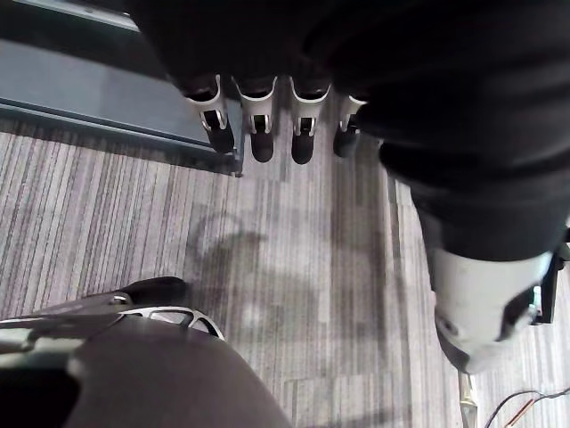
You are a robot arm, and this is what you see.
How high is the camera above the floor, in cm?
62.5 centimetres

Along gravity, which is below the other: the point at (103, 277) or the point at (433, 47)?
the point at (103, 277)

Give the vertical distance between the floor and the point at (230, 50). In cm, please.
56.1 centimetres

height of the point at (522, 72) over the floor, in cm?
60.1 centimetres

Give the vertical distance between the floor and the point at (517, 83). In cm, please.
60.0 centimetres

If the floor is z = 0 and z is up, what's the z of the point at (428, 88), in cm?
58.9 centimetres

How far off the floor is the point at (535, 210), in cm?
58.7 centimetres

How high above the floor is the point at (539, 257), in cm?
57.9 centimetres

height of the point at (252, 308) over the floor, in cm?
0.0 centimetres

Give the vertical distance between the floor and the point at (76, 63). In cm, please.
14.2 centimetres

